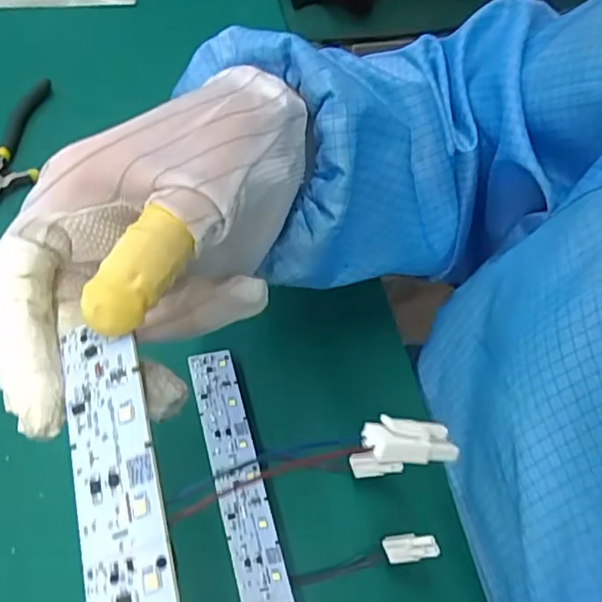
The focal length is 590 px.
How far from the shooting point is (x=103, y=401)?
0.152 m

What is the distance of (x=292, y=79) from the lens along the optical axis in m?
0.236

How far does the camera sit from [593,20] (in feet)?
0.978

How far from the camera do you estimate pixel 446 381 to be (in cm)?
34.0

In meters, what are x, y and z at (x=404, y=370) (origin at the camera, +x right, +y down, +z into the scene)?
(0.058, 0.042, 0.362)

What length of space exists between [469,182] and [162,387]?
25.4cm

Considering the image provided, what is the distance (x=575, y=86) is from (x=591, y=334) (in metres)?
0.140

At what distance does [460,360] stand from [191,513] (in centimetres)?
16.3

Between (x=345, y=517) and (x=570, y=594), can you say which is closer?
(x=570, y=594)

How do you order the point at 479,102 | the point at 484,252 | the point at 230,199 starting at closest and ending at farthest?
1. the point at 230,199
2. the point at 479,102
3. the point at 484,252

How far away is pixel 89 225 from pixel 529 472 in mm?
180

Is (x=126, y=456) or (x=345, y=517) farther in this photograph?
(x=345, y=517)

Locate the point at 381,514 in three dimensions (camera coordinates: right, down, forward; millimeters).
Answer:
(39, 112, 314)

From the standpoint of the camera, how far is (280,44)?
22.7 centimetres

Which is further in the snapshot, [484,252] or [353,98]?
[484,252]

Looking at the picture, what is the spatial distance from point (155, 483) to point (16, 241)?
8.2 centimetres

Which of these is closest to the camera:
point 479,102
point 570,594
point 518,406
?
point 570,594

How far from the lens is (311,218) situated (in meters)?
0.240

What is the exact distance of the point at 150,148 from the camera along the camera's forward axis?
0.577 ft

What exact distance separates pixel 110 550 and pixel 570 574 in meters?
0.156

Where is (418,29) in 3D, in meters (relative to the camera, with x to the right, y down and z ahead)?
(0.093, -0.227, 0.510)

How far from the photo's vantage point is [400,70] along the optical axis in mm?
309

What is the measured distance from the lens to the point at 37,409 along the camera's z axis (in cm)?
15.1
